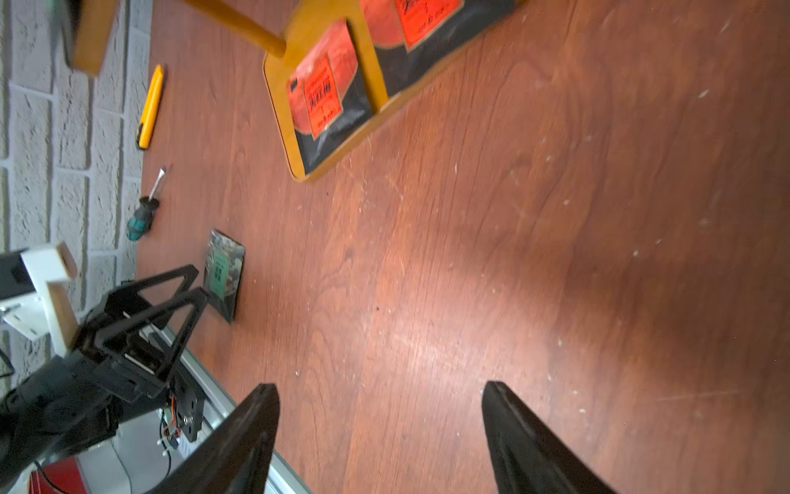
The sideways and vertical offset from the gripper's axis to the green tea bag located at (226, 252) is 18.5 centimeters to the left and 6.9 centimeters down.
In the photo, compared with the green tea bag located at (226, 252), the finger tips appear lower.
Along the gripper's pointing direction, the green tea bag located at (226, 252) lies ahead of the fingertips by 22.4 centimeters.
